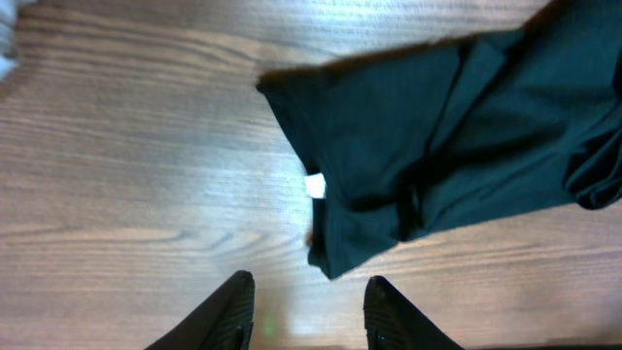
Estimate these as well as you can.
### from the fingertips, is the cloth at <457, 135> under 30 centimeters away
yes

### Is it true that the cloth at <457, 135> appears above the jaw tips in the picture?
yes

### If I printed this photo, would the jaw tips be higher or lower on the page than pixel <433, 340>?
higher

